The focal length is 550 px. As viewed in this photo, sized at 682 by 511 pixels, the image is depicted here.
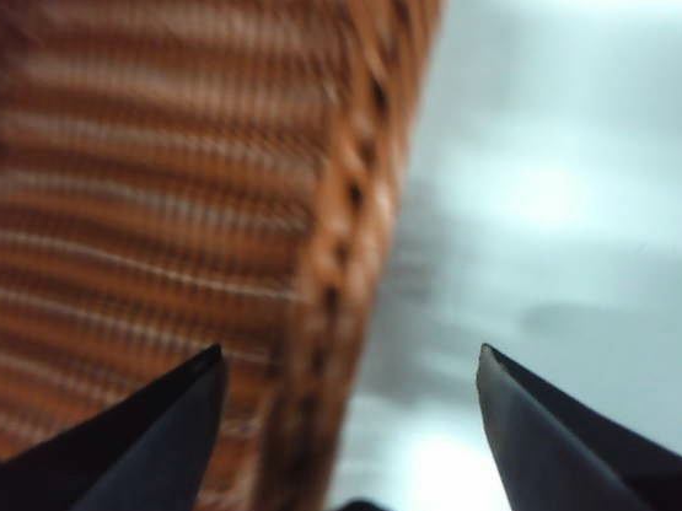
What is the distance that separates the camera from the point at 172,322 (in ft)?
0.638

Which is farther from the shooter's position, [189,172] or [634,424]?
[189,172]

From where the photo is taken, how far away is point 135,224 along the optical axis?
0.655 feet

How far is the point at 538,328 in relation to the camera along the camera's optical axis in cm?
16.2

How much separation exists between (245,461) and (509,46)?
0.157 m

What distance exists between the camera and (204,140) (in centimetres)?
19.4

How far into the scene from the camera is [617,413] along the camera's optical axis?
0.155 metres

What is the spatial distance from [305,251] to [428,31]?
3.03 inches

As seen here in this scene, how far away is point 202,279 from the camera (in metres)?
0.192

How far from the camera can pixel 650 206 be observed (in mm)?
156

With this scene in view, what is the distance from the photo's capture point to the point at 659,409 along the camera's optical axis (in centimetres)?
15.2

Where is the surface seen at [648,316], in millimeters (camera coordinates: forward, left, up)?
(154, -86, -17)

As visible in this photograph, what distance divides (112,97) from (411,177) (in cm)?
11.3

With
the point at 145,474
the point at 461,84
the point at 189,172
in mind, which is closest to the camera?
the point at 145,474

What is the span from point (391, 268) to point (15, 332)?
0.144 m

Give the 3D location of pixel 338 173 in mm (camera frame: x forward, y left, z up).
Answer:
(147, 1, 22)

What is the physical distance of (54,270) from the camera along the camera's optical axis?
0.680 feet

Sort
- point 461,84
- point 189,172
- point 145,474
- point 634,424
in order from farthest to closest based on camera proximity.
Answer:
point 189,172 → point 461,84 → point 634,424 → point 145,474

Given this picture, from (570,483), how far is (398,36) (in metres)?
0.114

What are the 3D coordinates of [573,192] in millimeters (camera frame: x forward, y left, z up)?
(162, -68, 19)

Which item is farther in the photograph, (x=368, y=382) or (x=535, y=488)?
(x=368, y=382)

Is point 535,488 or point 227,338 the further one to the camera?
point 227,338
